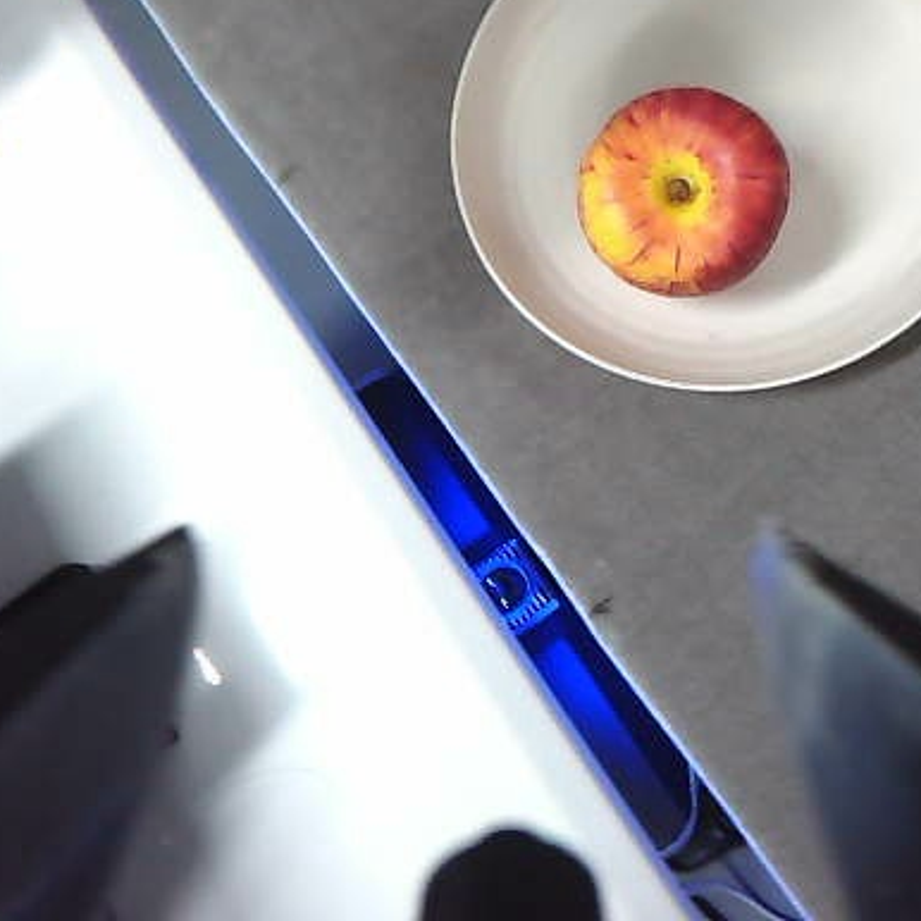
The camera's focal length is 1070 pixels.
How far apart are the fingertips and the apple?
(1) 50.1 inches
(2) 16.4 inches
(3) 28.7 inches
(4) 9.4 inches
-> 4
